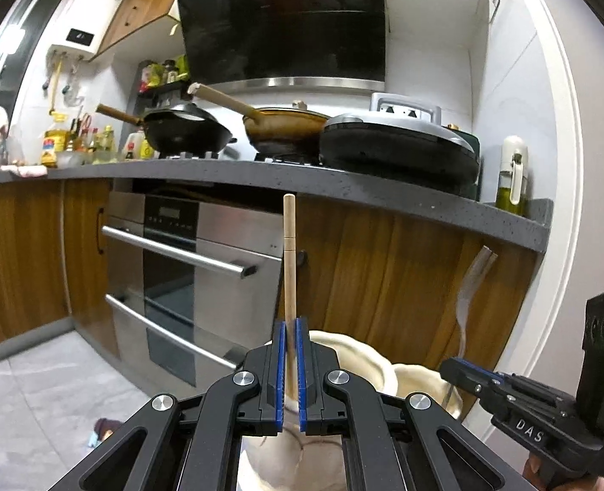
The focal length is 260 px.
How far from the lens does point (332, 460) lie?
4.17 inches

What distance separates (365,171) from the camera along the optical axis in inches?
15.23

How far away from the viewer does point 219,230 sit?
0.50 m

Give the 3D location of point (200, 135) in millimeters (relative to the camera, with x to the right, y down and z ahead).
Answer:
(-362, -405, 848)

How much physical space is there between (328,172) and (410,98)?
0.752 ft

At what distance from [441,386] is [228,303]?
43.3 centimetres

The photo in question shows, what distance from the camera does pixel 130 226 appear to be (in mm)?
596

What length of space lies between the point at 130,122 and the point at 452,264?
992 millimetres

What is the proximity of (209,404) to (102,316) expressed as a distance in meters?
0.99

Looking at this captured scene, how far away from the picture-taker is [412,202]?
0.35 m

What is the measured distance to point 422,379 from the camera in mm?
193

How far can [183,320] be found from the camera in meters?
0.57

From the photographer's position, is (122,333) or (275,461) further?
(122,333)

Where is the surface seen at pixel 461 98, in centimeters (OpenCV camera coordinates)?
(62.3, -58.1, 76.4)

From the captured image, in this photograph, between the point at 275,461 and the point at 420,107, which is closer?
the point at 275,461

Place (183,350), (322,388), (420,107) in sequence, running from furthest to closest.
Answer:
1. (183,350)
2. (420,107)
3. (322,388)

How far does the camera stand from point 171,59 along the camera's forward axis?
41.47 inches
